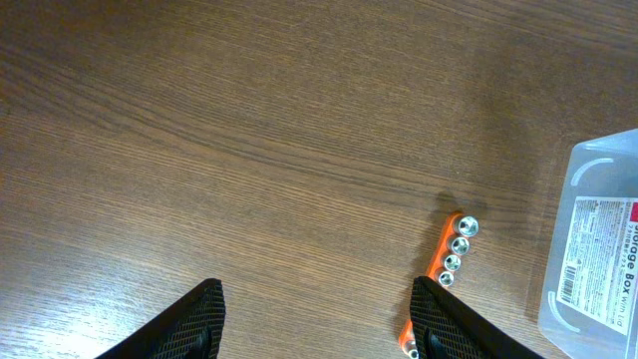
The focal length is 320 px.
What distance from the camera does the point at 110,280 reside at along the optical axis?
0.269 meters

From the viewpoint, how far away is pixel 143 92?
273 millimetres

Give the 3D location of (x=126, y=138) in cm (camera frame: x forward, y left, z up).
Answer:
(27.2, 16.4, 3.6)

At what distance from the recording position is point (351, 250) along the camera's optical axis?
0.269 metres

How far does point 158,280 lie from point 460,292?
252mm

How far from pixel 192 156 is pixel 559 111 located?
0.312 metres

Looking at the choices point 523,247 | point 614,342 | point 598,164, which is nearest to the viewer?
point 614,342

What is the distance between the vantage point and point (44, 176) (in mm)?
271

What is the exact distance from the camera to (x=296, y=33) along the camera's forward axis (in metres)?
0.274

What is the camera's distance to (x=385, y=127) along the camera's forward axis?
0.891 feet

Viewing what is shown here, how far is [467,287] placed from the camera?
0.268 metres

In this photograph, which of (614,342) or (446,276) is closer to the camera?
(614,342)

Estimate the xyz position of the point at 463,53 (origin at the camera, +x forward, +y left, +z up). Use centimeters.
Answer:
(27.3, -12.1, 10.8)

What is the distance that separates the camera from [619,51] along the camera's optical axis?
0.272 meters

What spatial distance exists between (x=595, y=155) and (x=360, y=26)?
21.1 cm

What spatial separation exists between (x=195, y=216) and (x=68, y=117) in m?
0.139

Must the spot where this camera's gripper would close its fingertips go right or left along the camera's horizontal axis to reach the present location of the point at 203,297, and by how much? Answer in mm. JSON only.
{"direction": "left", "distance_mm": 28}

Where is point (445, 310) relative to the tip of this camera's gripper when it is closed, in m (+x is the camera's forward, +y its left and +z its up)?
(-0.024, -0.029, 0.005)

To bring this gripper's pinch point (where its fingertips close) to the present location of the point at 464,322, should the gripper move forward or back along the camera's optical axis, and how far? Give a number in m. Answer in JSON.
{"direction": "back", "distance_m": 0.030}

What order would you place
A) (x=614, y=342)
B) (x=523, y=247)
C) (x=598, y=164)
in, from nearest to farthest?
(x=614, y=342)
(x=598, y=164)
(x=523, y=247)

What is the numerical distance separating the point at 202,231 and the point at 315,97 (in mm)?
147

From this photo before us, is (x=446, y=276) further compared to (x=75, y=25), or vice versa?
(x=75, y=25)

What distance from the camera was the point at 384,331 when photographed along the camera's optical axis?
268mm

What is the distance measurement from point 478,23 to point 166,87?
27.0cm

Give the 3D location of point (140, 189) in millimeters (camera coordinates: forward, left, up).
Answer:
(271, 151, -8)

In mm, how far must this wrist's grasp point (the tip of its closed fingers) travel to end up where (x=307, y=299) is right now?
185
